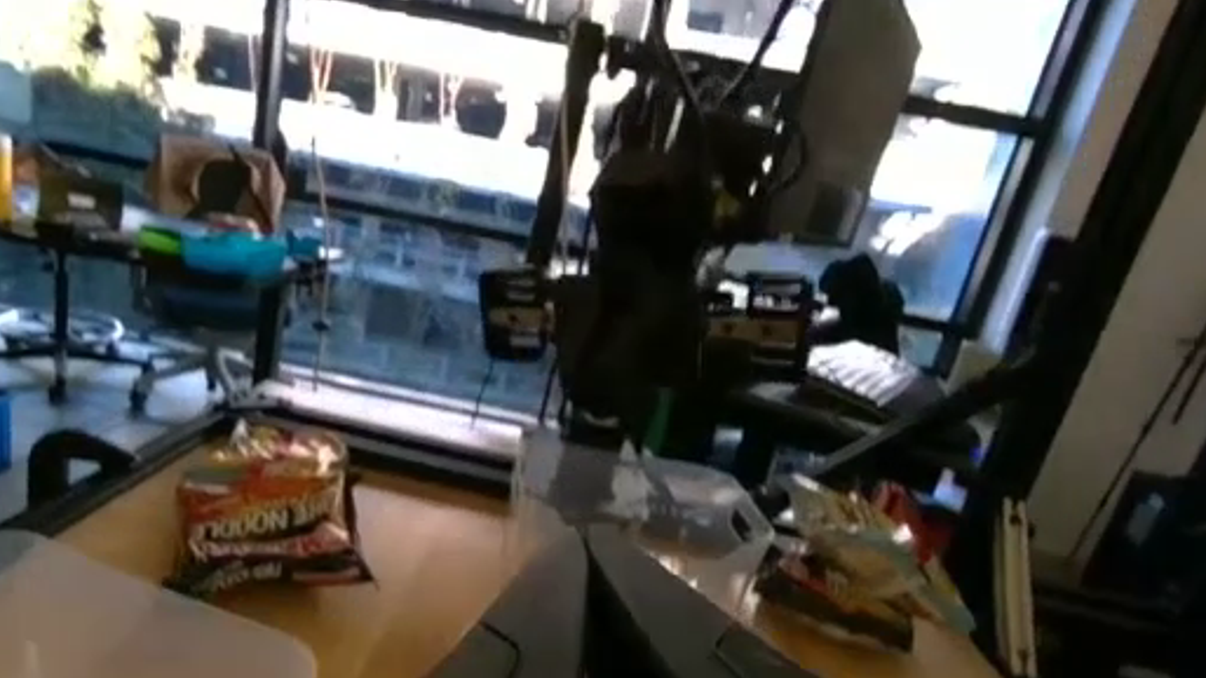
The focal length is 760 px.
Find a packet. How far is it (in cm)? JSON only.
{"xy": [268, 498], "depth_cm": 55.1}
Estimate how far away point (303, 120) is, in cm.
306.3
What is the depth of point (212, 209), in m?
3.06
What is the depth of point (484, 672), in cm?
6.4
